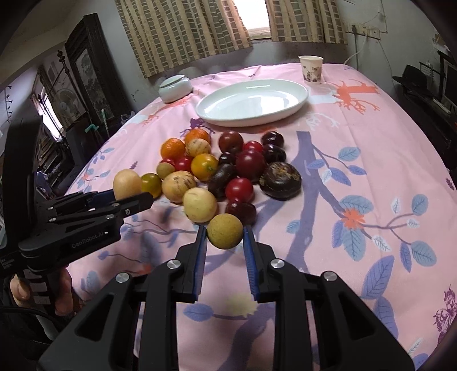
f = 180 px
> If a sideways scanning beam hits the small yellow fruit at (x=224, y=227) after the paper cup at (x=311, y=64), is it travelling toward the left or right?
Left
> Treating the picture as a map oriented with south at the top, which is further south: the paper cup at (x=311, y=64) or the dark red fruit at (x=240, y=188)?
The paper cup
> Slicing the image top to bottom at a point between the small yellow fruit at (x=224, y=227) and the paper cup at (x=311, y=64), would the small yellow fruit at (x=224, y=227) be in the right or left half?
Left
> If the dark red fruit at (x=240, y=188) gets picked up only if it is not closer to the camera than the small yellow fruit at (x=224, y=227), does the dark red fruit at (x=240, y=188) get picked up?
Yes
